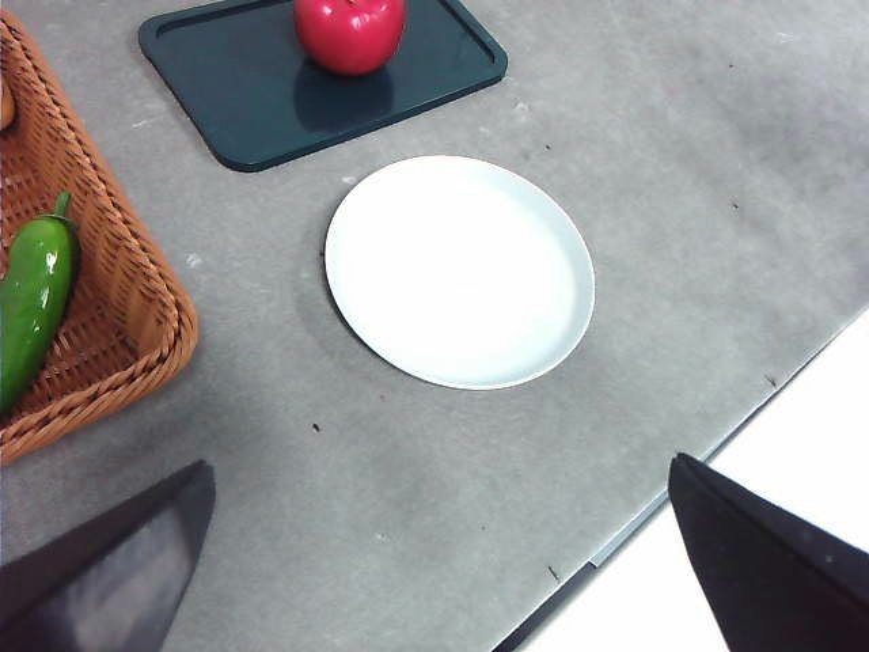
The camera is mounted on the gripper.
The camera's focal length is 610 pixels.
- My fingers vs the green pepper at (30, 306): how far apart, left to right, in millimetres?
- Left: 217 mm.
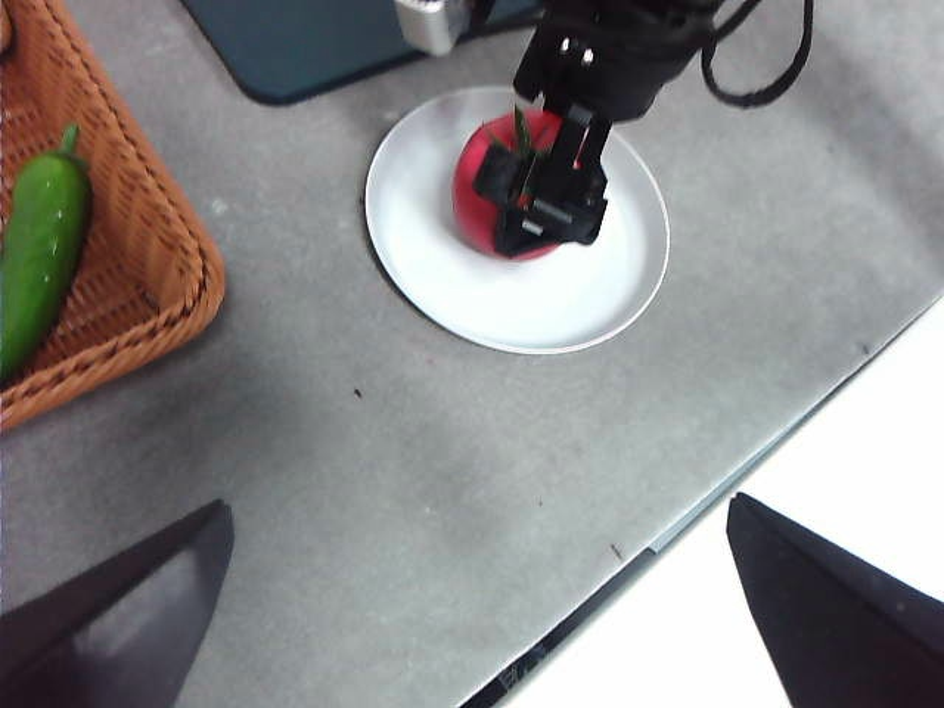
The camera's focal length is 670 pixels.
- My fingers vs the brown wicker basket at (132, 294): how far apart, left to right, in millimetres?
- Left: 180 mm.
